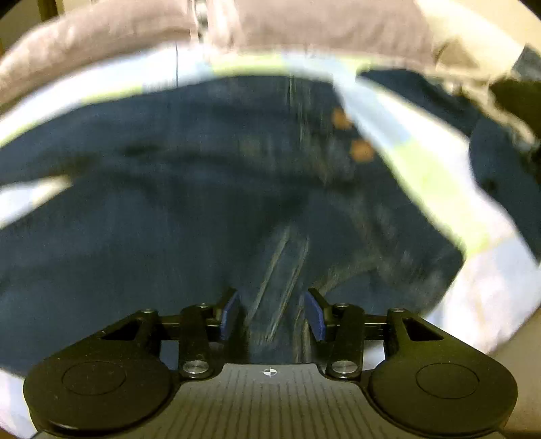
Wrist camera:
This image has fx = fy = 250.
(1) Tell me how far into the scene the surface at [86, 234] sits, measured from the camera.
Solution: Maybe 0.179 meters.
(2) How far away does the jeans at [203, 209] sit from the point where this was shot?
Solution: It's roughly 0.205 meters from the lens.
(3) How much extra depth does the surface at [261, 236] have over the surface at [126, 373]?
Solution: Estimated 0.148 meters.
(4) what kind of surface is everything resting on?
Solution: a pale, patterned cloth
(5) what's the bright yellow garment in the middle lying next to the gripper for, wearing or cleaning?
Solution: likely wearing, but it's dark blue, not yellow
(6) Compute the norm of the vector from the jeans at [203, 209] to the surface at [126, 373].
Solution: They're about 0.166 meters apart.
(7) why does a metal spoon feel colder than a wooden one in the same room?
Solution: Metal conducts heat away from your hand faster than wood does.
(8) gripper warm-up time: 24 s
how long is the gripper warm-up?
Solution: The gripper warm-up takes 24 s.
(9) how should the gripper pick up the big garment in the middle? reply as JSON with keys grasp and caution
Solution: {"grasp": "pinch a raised fold or an edge and lift slowly", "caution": "avoid dragging up the fabric underneath"}
